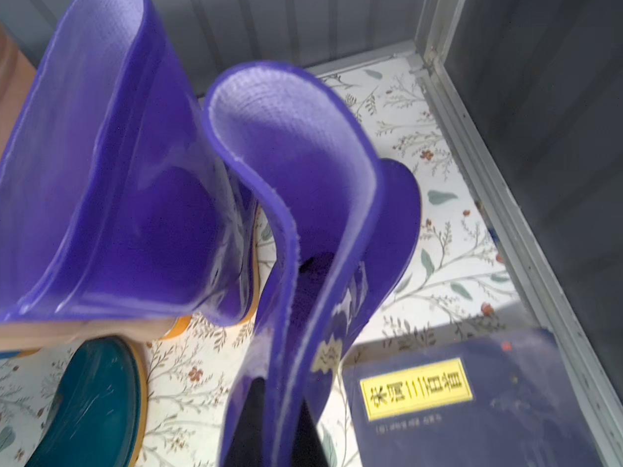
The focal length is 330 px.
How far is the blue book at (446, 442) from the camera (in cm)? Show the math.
Physical span ≈ 18.3 cm
Opposite edges: (361, 460), (582, 415)
Span in the image = √((582 − 361)² + (460 − 415)²) = 226 px
Depth = focal length × physical span / span in the image = 330 × 18.3 / 226 = 26.7 cm
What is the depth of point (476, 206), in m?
0.381
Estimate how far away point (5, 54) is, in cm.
18.6
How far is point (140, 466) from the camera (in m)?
0.324
